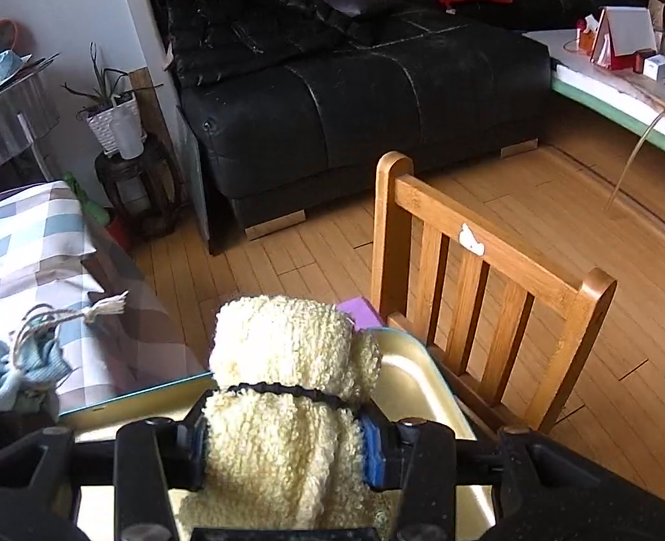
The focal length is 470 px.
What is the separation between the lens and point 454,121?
1099 mm

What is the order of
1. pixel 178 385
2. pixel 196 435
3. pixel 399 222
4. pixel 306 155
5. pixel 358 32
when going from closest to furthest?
pixel 196 435
pixel 178 385
pixel 399 222
pixel 306 155
pixel 358 32

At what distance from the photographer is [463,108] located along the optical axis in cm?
108.2

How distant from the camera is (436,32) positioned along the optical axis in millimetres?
1184

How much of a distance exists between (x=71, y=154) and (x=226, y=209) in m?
0.452

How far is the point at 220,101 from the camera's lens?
3.062 ft

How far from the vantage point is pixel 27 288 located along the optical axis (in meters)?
0.462

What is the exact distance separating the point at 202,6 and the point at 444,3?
100.9 centimetres

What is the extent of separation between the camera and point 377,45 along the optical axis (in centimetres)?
116.9

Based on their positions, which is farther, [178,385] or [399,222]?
[399,222]

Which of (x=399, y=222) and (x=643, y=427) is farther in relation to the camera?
(x=643, y=427)

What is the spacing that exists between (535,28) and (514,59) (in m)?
0.821

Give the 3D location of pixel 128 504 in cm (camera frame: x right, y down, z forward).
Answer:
(-2.9, 3.4, 5.8)

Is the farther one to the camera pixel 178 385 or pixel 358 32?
pixel 358 32

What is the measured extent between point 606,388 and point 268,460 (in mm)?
788

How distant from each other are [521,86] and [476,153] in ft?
0.741

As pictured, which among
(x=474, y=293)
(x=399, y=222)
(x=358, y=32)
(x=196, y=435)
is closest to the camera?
(x=196, y=435)

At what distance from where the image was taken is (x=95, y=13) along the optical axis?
930mm

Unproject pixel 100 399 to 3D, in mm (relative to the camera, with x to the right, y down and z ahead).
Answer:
(-189, 106, 345)

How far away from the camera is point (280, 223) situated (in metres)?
1.118

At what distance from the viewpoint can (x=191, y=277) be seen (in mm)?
1053

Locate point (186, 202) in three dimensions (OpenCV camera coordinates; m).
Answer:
(-0.395, -0.188, 1.236)

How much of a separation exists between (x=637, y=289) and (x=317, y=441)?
3.251ft
